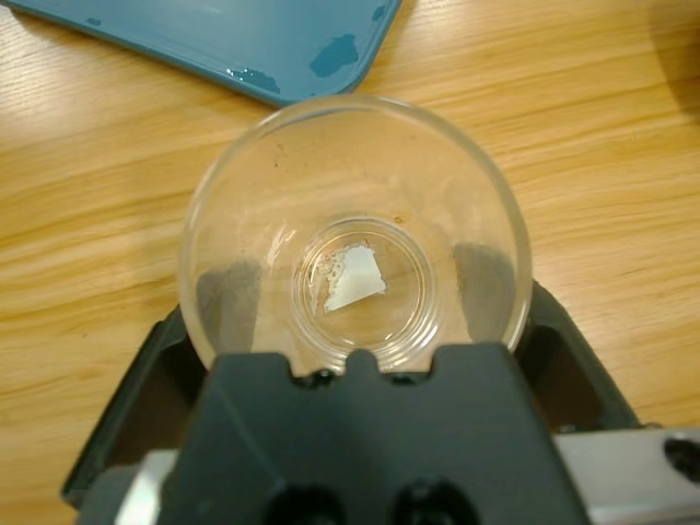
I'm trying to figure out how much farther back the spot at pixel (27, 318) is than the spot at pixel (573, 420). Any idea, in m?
0.076
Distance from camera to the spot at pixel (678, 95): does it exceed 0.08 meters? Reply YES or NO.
YES
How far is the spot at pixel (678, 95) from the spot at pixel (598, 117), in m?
0.044
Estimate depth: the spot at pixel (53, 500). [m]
0.145
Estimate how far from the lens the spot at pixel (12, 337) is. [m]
0.152
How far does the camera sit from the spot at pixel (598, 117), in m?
0.150
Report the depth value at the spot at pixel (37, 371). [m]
0.150
